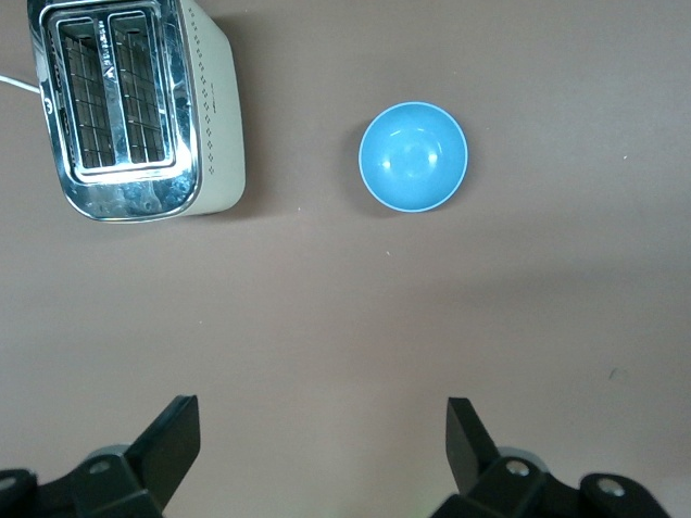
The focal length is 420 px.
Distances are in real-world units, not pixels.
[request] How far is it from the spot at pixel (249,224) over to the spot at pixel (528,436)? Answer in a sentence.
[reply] The segment joining the spot at pixel (249,224) and the spot at pixel (528,436) has a length of 51.9 cm.
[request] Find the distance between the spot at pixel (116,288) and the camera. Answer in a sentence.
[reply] As far as I can tell, the spot at pixel (116,288) is 63.0 cm from the camera.
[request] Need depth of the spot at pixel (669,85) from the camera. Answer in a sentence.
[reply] Relative to the camera, the spot at pixel (669,85) sits at a depth of 54.0 cm.
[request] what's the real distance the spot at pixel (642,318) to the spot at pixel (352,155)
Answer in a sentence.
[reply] The 3D distance between the spot at pixel (642,318) and the spot at pixel (352,155) comes to 46.8 cm.
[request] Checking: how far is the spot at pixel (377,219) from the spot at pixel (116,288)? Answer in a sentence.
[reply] The distance of the spot at pixel (377,219) from the spot at pixel (116,288) is about 40.2 cm.
